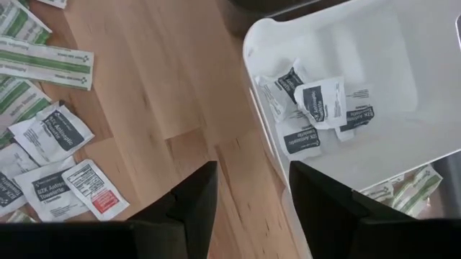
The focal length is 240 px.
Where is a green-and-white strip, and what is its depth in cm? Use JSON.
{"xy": [60, 65], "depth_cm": 20.7}
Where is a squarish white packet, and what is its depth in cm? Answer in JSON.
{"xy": [319, 96], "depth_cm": 22.6}
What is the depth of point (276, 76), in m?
0.23
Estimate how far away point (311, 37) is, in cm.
23.0
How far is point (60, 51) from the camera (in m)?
0.21
